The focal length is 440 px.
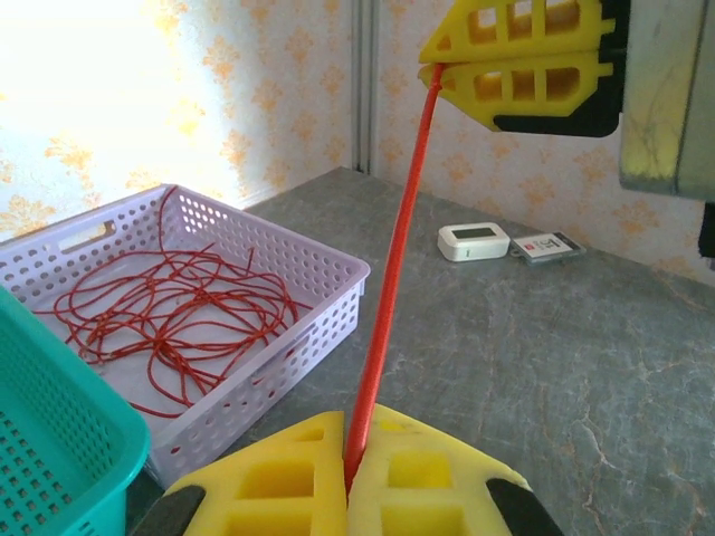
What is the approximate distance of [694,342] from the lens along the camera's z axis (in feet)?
1.524

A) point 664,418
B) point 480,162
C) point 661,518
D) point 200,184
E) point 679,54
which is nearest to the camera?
point 679,54

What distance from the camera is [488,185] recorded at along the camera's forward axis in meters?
0.743

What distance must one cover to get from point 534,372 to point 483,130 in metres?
0.428

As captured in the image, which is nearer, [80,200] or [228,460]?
[228,460]

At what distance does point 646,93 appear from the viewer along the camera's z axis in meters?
0.071

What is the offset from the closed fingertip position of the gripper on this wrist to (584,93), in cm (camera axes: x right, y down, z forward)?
(6.7, -8.6, 3.4)

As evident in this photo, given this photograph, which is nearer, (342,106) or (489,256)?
(489,256)

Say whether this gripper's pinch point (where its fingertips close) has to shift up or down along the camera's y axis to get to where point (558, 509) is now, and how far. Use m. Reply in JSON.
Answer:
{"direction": "down", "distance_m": 0.143}

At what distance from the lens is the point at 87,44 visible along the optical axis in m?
0.463

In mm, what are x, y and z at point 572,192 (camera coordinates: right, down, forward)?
(332, -115, 657)

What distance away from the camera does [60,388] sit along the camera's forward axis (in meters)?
0.304

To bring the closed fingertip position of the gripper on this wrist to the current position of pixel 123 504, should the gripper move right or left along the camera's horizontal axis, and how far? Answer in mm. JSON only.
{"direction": "left", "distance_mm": 146}

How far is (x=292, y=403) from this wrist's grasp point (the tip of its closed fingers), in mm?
322

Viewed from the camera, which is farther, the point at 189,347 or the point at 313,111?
the point at 313,111

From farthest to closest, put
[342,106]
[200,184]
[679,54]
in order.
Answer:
1. [342,106]
2. [200,184]
3. [679,54]

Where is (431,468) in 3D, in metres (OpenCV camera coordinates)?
(0.013, 0.032, 0.071)

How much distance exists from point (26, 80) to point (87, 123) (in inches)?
2.62

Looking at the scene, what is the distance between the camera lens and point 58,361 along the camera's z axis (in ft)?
0.978

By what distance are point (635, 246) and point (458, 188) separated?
0.951ft

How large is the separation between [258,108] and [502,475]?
0.678m

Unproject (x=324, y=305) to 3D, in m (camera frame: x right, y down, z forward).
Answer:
(-0.024, 0.032, 0.383)

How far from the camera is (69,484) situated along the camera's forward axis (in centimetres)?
32.9

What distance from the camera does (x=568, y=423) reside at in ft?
1.252

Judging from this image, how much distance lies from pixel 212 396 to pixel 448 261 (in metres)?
0.374

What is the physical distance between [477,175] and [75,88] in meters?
0.584

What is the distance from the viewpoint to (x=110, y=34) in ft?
1.559
